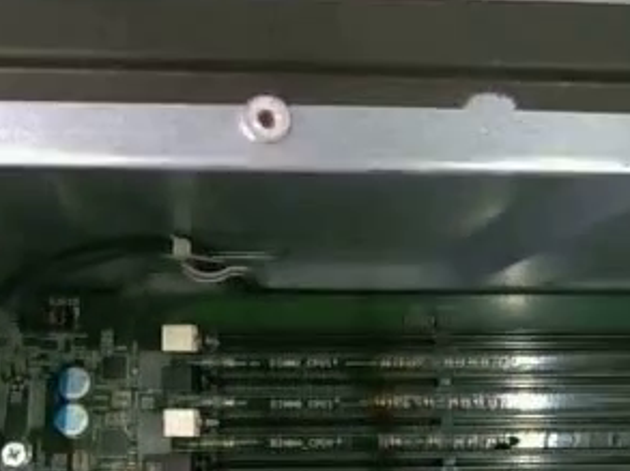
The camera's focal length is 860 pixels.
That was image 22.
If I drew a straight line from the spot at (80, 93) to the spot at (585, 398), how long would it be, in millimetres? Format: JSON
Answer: {"estimate_mm": 192}
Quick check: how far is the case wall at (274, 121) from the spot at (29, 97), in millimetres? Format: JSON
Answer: {"estimate_mm": 25}
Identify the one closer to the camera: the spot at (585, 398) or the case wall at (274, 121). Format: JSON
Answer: {"estimate": "case wall at (274, 121)"}
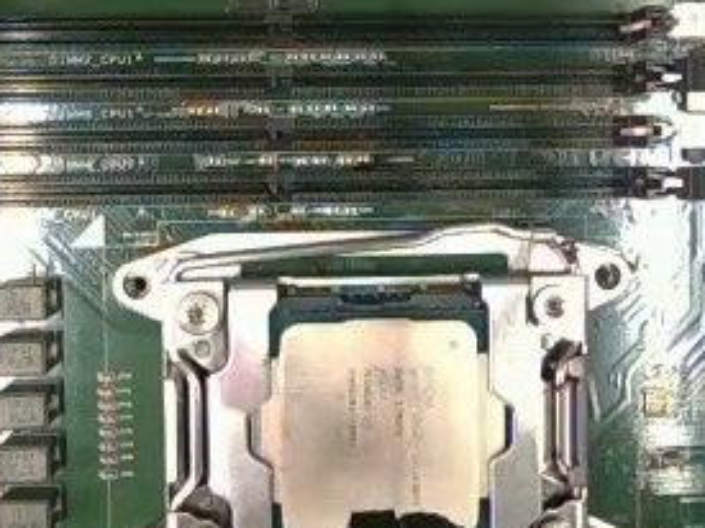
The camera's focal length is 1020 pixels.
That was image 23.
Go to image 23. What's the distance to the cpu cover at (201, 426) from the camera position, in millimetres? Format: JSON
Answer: {"estimate_mm": 202}
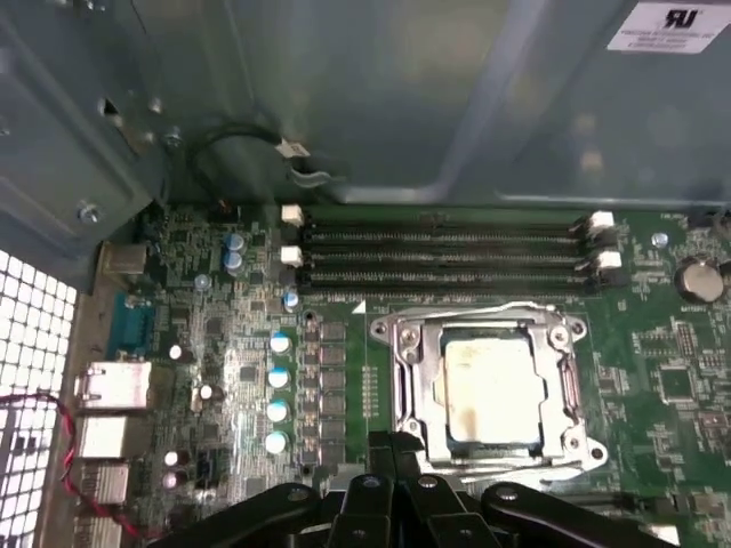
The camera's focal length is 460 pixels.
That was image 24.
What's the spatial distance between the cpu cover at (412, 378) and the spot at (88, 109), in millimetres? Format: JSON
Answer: {"estimate_mm": 153}
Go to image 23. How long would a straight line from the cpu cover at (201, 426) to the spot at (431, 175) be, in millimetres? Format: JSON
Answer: {"estimate_mm": 67}
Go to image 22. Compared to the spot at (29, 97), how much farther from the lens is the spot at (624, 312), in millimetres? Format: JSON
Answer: {"estimate_mm": 164}
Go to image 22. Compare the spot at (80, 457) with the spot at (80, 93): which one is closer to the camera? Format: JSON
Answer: {"estimate": "spot at (80, 93)"}
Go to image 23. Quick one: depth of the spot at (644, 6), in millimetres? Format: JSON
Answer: {"estimate_mm": 201}
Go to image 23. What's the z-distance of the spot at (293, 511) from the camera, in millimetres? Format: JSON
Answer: {"estimate_mm": 201}
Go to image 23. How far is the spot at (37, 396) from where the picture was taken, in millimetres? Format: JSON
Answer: {"estimate_mm": 197}
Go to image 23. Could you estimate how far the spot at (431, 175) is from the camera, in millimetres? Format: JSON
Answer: {"estimate_mm": 202}
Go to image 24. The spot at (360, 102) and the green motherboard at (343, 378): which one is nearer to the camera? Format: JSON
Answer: {"estimate": "spot at (360, 102)"}
